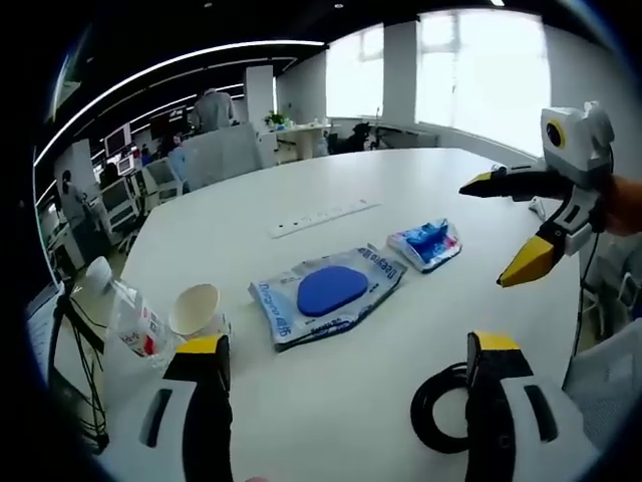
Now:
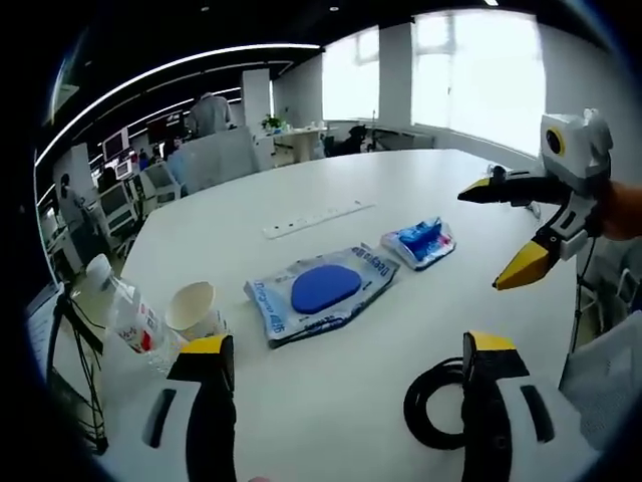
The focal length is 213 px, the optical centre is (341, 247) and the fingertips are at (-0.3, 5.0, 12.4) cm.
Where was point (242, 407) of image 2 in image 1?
[243, 410]
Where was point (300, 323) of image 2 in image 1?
[306, 326]
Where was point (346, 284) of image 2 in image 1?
[353, 286]
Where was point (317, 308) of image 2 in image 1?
[323, 311]
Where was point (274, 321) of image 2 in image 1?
[280, 324]
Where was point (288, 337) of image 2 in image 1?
[294, 341]
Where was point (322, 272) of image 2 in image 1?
[328, 273]
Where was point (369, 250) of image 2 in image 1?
[376, 251]
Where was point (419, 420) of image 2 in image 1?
[425, 424]
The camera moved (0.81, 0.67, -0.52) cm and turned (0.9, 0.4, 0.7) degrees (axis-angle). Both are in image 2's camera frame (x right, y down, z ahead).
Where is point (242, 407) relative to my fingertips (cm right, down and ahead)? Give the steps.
Same point in image 1: (243, 410)
Lens distortion: too large to triangulate
Estimated depth ~ 16.7 cm
Right of the camera ~ -11.0 cm
Down from the camera ~ 17.7 cm
From the fingertips = (right, down, depth) - fingertips = (-11.0, 17.7, 16.7) - (-0.3, 5.0, 12.4) = (-10.7, 12.7, 4.3) cm
Between the fingers? no
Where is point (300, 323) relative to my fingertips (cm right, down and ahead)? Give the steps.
Same point in image 1: (306, 326)
Lens distortion: small
Without the rotation = (306, 326) rotated by (-0.9, -0.4, -0.7) degrees = (305, 330)
Parallax in y = 330 - 323 = 7 px, too small to triangulate
Estimated depth ~ 25.5 cm
Right of the camera ~ -5.2 cm
Down from the camera ~ 9.7 cm
From the fingertips = (right, down, depth) - fingertips = (-5.2, 9.7, 25.5) - (-0.3, 5.0, 12.4) = (-4.9, 4.7, 13.1) cm
Between the fingers? no
